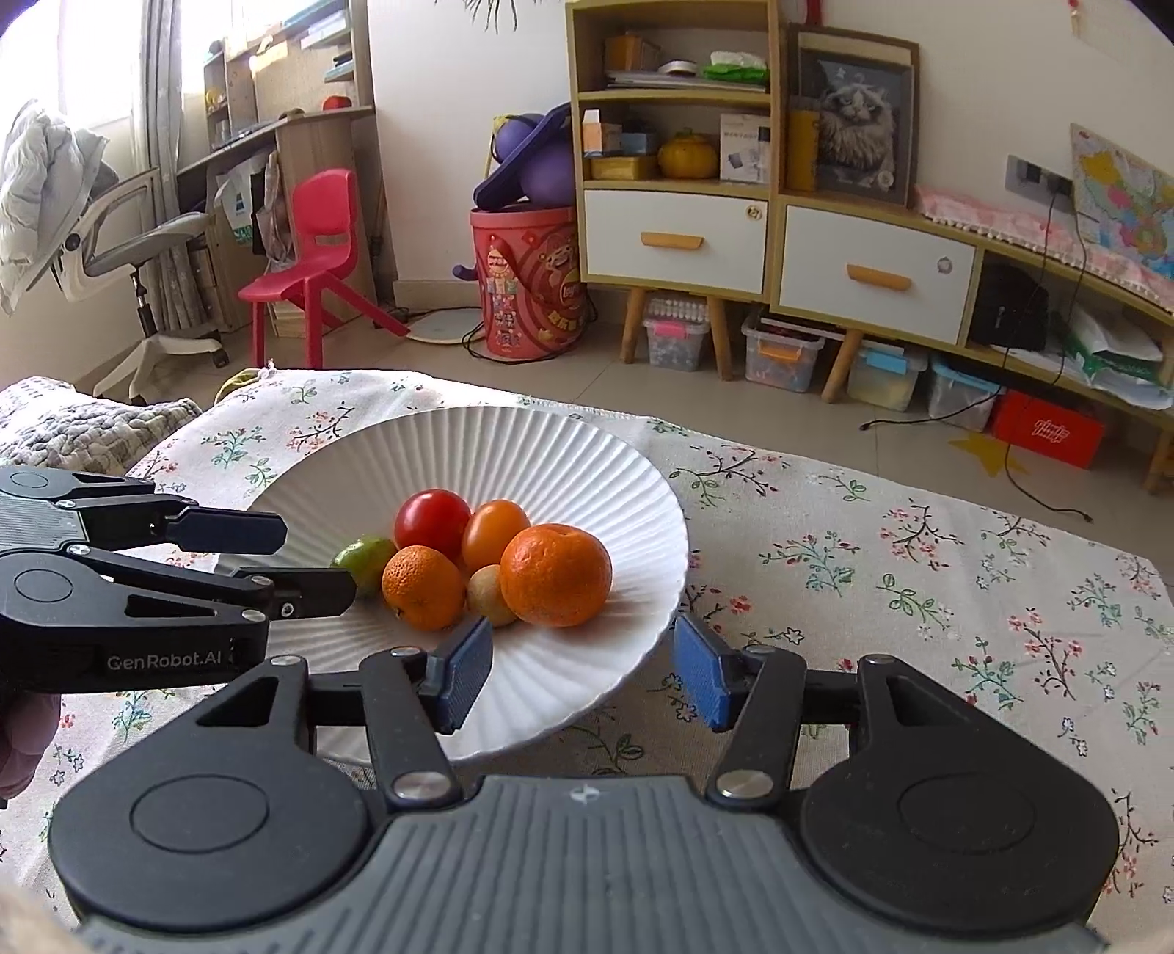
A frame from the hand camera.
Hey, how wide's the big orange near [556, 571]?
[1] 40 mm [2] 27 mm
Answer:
1
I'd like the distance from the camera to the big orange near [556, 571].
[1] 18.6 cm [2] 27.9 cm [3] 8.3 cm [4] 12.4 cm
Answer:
1
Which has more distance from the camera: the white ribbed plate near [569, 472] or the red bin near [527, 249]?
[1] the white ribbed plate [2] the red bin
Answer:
2
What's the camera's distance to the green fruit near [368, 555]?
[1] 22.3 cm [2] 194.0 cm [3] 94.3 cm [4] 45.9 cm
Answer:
1
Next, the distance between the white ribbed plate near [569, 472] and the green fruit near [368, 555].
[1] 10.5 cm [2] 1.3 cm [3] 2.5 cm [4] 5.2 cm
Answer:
1
